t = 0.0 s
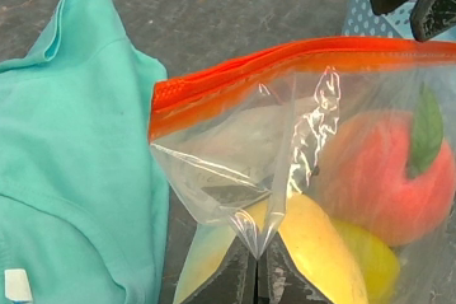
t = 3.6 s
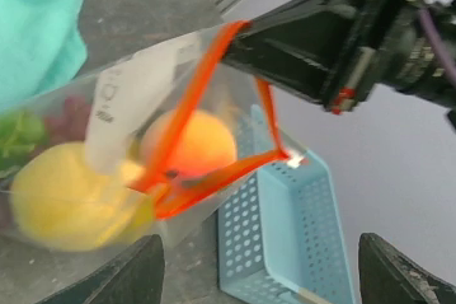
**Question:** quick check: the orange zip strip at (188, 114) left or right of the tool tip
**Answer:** left

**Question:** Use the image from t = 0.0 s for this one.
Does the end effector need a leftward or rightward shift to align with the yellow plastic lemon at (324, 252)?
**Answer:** right

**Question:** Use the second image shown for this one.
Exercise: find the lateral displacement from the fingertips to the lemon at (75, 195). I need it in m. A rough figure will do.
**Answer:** 0.12 to the left

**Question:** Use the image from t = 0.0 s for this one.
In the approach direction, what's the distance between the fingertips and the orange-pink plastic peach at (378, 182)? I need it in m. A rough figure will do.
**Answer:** 0.07

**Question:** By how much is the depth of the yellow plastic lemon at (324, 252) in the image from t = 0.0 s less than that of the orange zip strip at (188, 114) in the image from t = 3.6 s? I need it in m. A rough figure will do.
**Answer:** 0.10

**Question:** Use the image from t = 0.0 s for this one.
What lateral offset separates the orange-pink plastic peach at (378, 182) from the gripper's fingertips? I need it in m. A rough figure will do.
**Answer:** 0.06 to the right

